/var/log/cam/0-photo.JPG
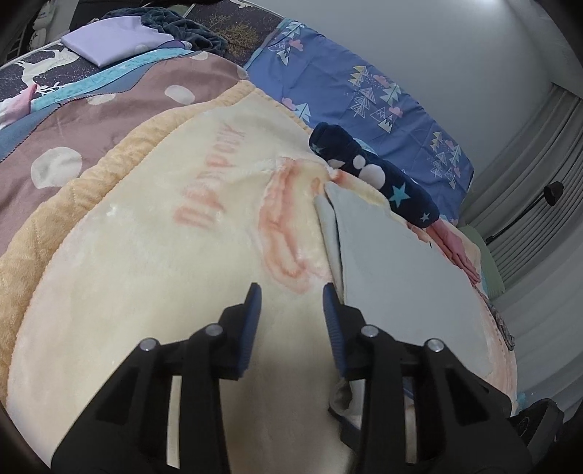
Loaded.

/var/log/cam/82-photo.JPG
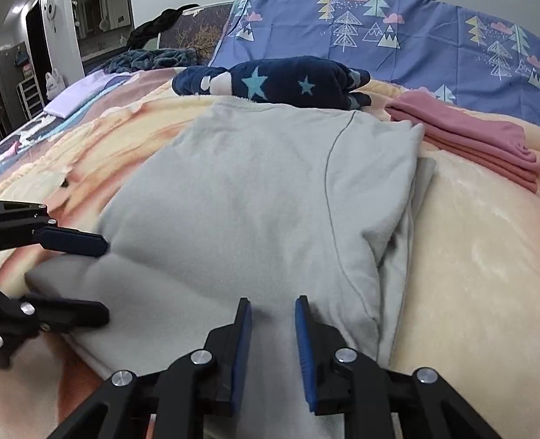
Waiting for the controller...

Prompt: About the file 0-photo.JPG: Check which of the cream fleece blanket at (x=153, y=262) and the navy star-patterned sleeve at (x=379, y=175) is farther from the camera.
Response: navy star-patterned sleeve

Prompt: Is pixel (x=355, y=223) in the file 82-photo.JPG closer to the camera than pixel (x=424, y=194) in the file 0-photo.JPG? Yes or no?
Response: yes

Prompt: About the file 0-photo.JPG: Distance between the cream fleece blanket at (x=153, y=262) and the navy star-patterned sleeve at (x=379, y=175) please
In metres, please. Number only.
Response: 0.443

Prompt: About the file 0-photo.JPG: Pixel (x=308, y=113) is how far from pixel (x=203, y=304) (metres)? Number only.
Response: 0.944

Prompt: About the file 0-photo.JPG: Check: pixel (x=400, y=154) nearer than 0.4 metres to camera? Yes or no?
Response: no

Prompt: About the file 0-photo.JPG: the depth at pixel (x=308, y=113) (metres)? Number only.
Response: 0.879

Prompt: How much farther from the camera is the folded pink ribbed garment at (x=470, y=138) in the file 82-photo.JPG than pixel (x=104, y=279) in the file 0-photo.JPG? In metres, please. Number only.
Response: 0.110

